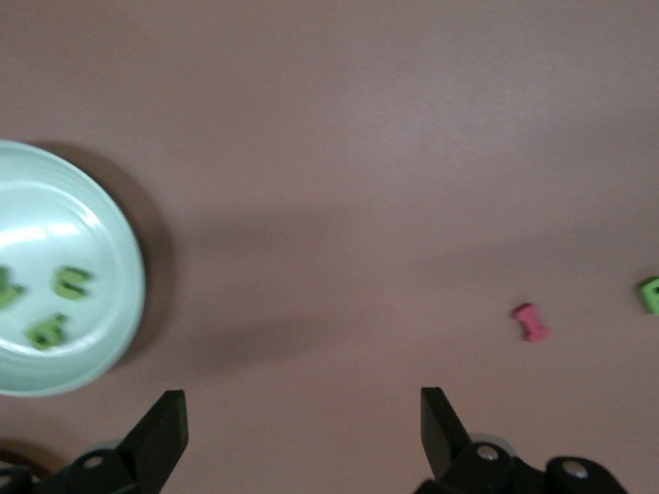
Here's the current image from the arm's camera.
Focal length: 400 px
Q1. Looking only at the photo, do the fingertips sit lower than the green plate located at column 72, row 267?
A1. yes

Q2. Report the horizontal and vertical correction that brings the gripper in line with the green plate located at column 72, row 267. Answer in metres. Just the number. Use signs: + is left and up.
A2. +0.20, +0.03

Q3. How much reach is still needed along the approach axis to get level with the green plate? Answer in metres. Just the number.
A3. 0.16

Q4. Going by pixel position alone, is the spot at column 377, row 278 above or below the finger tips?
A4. above

